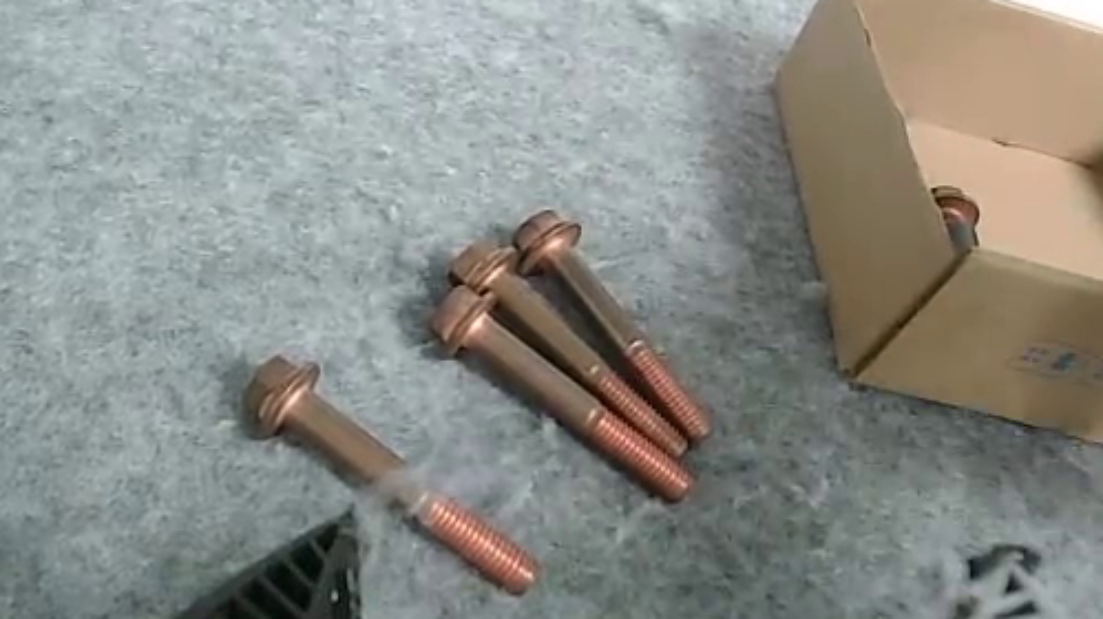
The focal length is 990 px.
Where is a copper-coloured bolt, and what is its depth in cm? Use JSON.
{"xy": [463, 321], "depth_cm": 24.7}
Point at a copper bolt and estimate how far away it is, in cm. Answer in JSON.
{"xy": [547, 239], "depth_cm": 27.3}
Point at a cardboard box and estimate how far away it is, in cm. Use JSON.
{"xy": [916, 85], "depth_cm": 37.6}
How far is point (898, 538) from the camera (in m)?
0.253
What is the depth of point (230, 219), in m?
0.268
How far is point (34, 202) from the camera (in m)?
0.256
